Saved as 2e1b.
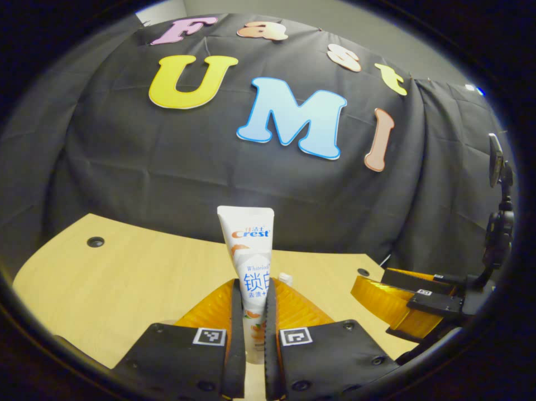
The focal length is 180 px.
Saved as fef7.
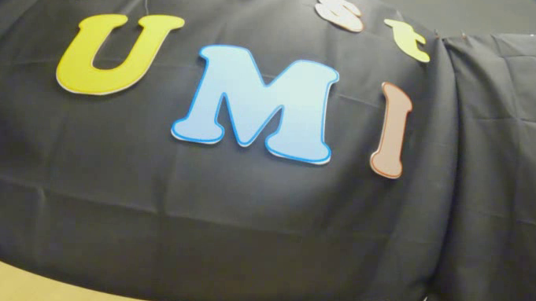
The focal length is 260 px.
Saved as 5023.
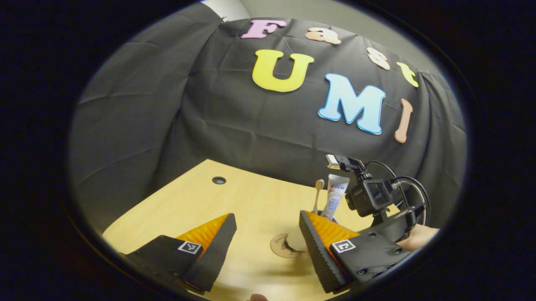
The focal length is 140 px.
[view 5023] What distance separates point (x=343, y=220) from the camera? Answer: From where the picture was taken, point (x=343, y=220) is about 15.2 inches away.
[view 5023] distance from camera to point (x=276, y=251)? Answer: From where the picture was taken, point (x=276, y=251) is about 8.8 inches away.
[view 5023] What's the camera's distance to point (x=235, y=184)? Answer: The distance between the lens and point (x=235, y=184) is 20.3 inches.
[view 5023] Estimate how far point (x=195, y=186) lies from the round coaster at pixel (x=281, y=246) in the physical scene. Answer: Straight-line distance, the round coaster at pixel (x=281, y=246) to point (x=195, y=186): 13.9 inches.
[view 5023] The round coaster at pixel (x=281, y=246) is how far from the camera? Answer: The image puts the round coaster at pixel (x=281, y=246) at a depth of 9.6 inches.
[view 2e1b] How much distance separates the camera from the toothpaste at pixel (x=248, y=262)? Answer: Relative to the camera, the toothpaste at pixel (x=248, y=262) sits at a depth of 4.2 inches.
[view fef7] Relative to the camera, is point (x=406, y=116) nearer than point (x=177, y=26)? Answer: no
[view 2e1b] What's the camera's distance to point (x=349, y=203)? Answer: By my estimate, point (x=349, y=203) is 30.4 inches from the camera.
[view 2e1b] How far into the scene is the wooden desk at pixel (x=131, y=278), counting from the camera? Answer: Measured from the camera, the wooden desk at pixel (x=131, y=278) is 10.2 inches away.
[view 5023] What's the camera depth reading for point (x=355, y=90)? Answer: The depth of point (x=355, y=90) is 24.0 inches.
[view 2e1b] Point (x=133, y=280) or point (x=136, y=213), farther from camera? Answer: Of point (x=133, y=280) and point (x=136, y=213), the camera is farther from point (x=136, y=213).
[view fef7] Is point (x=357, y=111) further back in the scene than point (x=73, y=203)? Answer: yes
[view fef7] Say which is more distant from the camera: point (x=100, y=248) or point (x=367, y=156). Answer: From the camera's viewpoint, the farther of point (x=100, y=248) and point (x=367, y=156) is point (x=367, y=156).
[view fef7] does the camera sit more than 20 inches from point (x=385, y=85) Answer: yes
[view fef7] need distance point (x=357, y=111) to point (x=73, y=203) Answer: As the crow flies, point (x=357, y=111) to point (x=73, y=203) is 34.1 inches.
